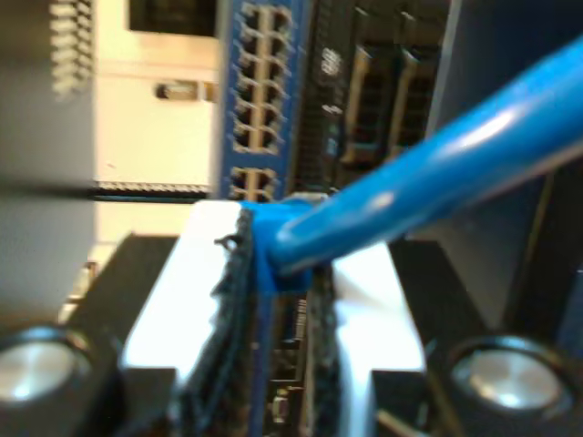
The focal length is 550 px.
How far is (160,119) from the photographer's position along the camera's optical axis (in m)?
2.77

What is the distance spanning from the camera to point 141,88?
2697mm

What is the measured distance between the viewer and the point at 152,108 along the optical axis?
9.017 ft

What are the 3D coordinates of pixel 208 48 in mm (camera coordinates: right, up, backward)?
(-423, 790, -2623)

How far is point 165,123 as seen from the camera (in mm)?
2783

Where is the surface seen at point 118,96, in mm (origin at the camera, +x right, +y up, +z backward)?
(-870, 586, -2711)

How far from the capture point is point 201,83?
2.70m

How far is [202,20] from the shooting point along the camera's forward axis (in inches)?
99.01

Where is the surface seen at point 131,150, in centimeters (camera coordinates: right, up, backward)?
(-84.6, 33.5, -283.2)

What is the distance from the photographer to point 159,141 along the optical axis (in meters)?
2.82

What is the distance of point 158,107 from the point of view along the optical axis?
2748mm

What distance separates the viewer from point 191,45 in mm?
2605
